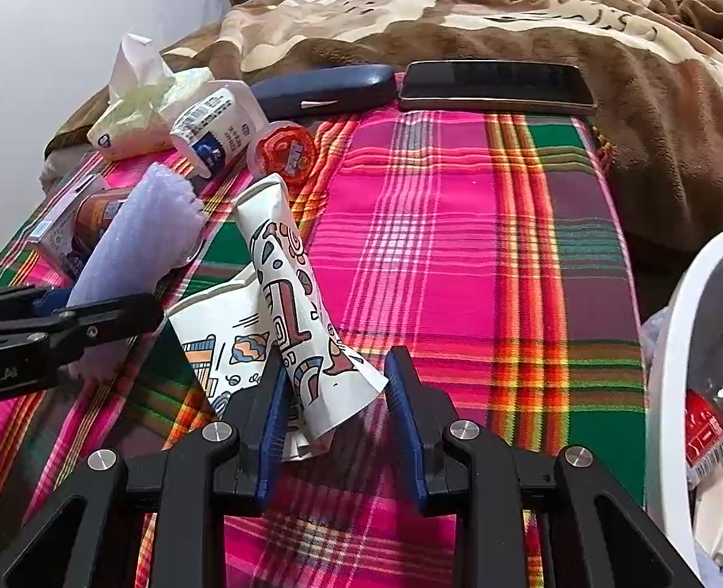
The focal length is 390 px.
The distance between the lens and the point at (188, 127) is 23.3 cm.
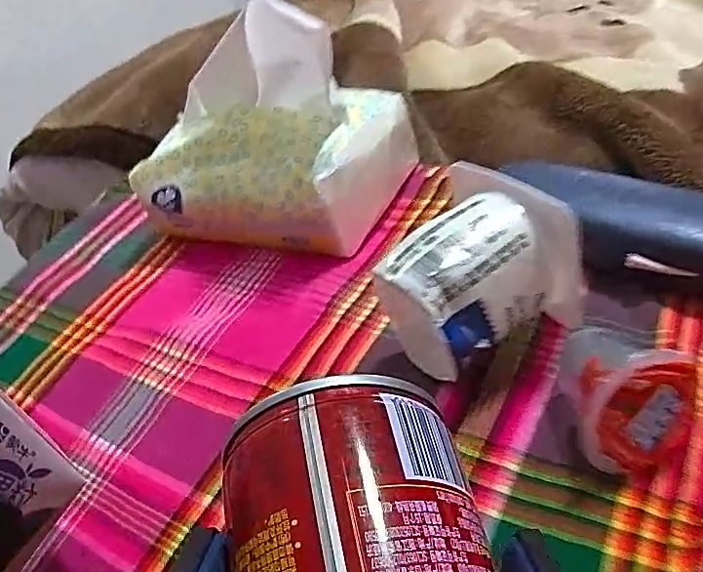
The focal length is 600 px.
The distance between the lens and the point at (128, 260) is 34.9 cm.
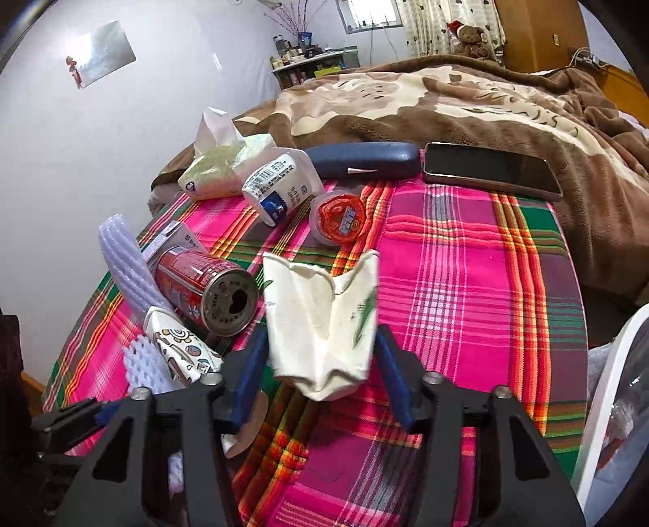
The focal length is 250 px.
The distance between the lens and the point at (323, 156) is 26.3 cm.
